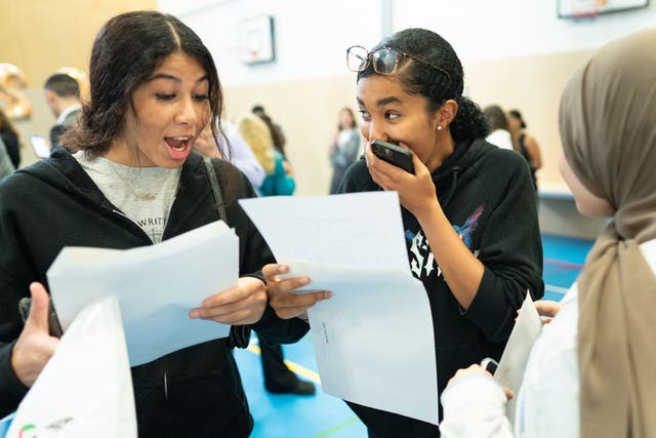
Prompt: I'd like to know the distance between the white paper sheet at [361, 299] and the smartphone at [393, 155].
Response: roughly 21.6 centimeters

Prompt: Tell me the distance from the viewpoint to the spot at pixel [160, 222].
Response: roughly 105.6 centimeters

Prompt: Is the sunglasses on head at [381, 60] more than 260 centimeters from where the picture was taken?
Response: no

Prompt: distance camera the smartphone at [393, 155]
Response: roughly 105.0 centimeters

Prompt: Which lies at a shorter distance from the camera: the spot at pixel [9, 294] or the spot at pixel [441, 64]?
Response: the spot at pixel [9, 294]

